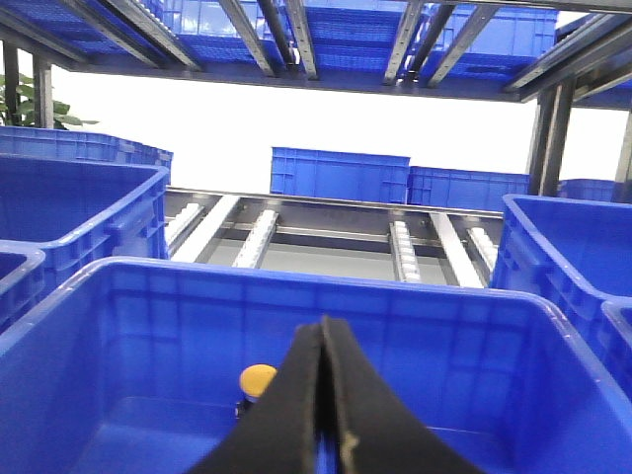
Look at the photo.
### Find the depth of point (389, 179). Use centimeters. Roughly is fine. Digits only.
129

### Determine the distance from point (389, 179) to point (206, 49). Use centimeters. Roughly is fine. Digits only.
74

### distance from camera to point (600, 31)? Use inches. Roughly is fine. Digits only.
44

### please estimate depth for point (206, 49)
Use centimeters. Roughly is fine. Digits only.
154

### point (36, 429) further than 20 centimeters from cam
yes

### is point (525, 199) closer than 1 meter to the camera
yes

